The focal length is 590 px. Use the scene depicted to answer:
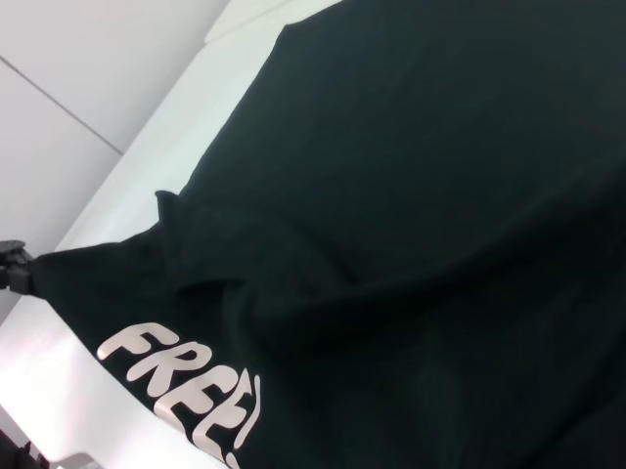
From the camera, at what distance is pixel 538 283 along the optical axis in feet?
0.90

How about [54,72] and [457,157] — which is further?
[54,72]

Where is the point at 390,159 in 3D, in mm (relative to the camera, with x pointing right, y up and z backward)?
(48, 52, -398)

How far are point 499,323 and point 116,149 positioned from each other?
830mm

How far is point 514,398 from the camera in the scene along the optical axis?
9.70 inches

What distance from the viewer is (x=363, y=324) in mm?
318

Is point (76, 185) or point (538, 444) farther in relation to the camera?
point (76, 185)

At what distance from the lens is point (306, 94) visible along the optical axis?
0.53 metres

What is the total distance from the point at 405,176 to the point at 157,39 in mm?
749

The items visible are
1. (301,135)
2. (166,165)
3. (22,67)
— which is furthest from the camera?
(22,67)

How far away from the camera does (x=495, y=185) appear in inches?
12.93

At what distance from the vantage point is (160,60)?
998 mm

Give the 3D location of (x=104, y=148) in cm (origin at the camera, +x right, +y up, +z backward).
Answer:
(-34.5, 14.3, -96.0)

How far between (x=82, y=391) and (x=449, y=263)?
0.36 m

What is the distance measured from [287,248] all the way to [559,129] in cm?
18.2

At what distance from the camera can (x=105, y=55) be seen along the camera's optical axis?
3.097ft

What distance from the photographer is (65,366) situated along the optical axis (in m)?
0.57

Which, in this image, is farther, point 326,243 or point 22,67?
point 22,67

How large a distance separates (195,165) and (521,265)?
45.3 cm

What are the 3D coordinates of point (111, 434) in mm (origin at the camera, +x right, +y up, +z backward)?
(-151, -145, -438)

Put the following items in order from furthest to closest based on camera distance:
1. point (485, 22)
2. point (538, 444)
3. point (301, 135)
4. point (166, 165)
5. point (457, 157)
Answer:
1. point (166, 165)
2. point (301, 135)
3. point (485, 22)
4. point (457, 157)
5. point (538, 444)

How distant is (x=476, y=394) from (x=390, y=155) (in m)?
0.19

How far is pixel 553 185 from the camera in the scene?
299 mm
